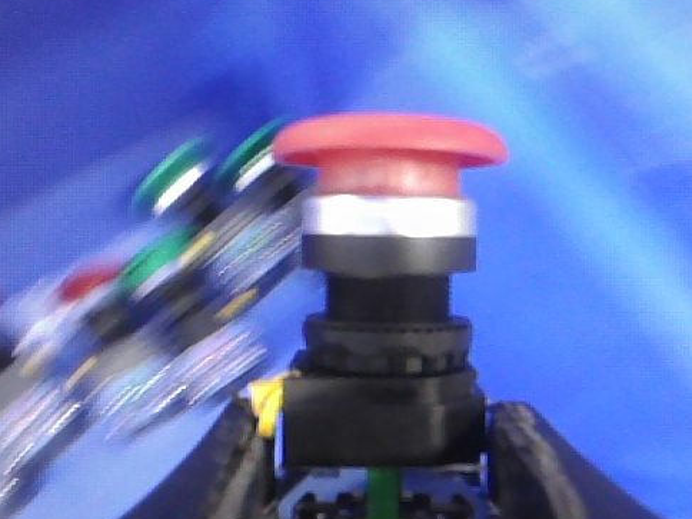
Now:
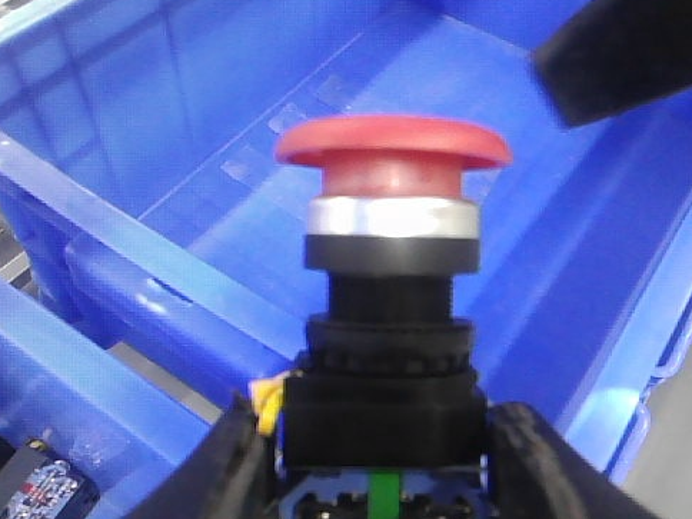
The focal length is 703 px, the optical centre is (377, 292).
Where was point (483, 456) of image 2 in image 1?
on the gripper
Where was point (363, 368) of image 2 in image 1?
moved
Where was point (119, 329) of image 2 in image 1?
hidden
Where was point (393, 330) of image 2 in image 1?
moved
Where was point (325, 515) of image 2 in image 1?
moved
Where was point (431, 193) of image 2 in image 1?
moved
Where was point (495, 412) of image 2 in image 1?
on the gripper
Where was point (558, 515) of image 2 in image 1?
on the gripper
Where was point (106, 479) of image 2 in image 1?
hidden
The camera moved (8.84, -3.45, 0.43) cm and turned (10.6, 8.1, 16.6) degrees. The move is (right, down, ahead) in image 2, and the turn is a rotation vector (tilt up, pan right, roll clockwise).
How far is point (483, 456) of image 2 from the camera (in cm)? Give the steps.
In image 1: it moves with the camera, so can't triangulate
Depth by eye ≈ 11.3 cm
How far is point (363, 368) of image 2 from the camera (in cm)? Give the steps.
In image 1: it moved, so can't triangulate
Depth by eye ≈ 11.0 cm
